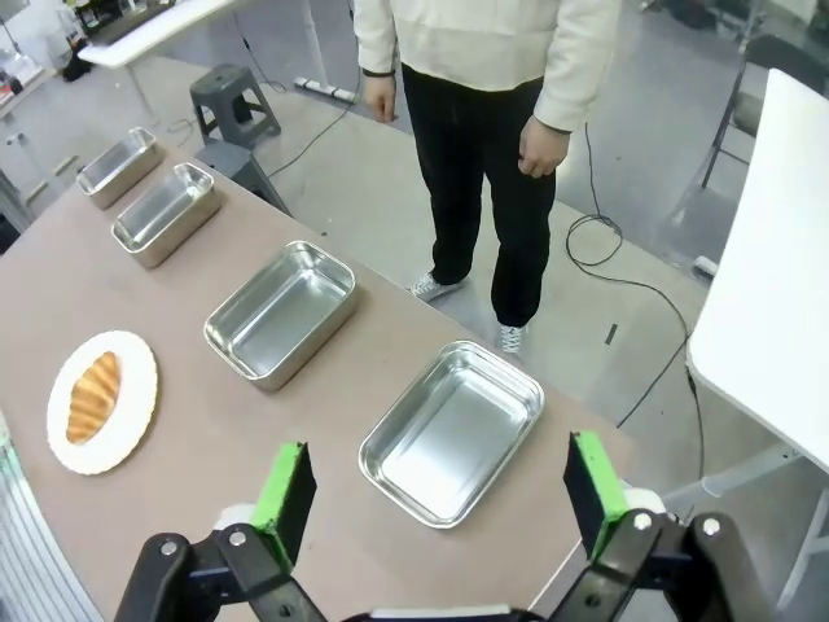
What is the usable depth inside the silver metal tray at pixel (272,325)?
5 centimetres
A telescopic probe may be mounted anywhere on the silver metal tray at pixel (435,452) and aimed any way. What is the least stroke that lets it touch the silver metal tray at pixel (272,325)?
12 centimetres
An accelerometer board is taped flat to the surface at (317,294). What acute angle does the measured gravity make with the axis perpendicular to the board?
4 degrees
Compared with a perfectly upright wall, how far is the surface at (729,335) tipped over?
89 degrees
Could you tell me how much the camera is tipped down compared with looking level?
58 degrees
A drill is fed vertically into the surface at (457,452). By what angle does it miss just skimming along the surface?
89 degrees
